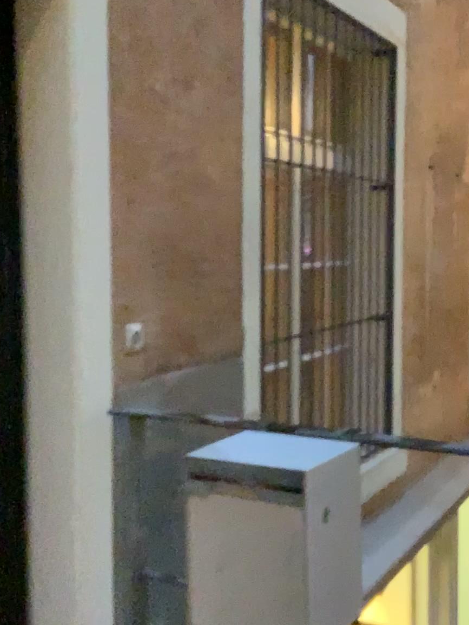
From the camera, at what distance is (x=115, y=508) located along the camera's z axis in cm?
250

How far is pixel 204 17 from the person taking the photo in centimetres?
282

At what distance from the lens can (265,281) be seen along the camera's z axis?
328cm

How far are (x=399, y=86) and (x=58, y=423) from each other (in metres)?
2.92

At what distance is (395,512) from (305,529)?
105 inches

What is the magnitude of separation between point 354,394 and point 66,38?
2382 mm

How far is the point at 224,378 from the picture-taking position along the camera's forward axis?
3048 mm

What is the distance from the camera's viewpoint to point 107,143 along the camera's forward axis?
2400 millimetres

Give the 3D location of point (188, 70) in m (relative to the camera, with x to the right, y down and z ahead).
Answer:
(-0.15, -0.77, 2.75)

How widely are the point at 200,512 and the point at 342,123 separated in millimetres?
2396

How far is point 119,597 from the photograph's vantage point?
252 cm

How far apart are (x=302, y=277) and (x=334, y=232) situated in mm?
390

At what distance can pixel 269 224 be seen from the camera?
3290 mm

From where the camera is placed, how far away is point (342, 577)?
1942 mm

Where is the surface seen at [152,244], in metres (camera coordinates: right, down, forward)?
(-0.25, -0.20, 2.62)

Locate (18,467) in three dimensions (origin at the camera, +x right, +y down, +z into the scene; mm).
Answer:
(-587, 422, 2416)

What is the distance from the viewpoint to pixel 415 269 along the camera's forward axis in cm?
483
